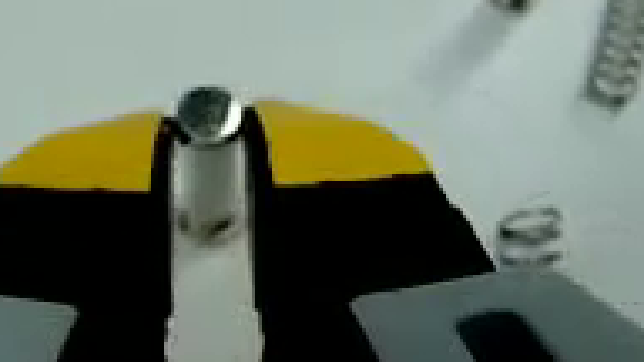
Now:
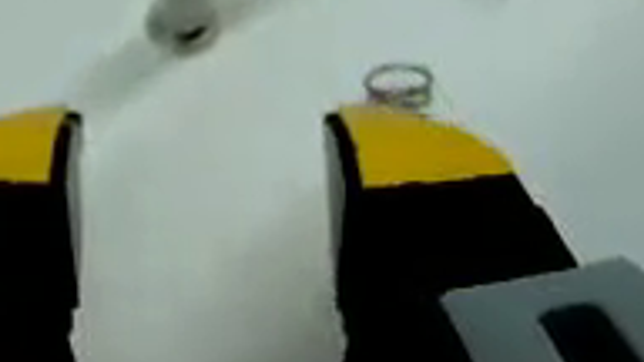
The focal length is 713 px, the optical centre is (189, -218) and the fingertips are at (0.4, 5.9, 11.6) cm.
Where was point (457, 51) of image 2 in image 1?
[578, 183]
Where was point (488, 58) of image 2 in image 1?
[606, 185]
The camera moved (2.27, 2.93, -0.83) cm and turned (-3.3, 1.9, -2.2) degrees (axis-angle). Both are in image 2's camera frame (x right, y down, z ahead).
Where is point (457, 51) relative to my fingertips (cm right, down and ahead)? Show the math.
In image 1: (578, 183)
Lens distortion: too large to triangulate
Depth ~ 15.9 cm
Right of the camera ~ 6.7 cm
Down from the camera ~ 6.7 cm
From the fingertips = (right, down, depth) - fingertips = (6.7, 6.7, 15.9) - (0.4, 5.9, 11.6) = (6.3, 0.8, 4.3) cm
Is that point where the fingertips would close? no
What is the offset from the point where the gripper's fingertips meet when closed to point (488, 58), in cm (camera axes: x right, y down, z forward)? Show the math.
In image 1: (606, 185)
Lens distortion: too large to triangulate
Depth ~ 15.7 cm
Right of the camera ~ 7.4 cm
Down from the camera ~ 6.9 cm
From the fingertips = (right, down, depth) - fingertips = (7.4, 6.9, 15.7) - (0.4, 5.9, 11.6) = (7.0, 1.0, 4.1) cm
Is that point where the fingertips would close? no
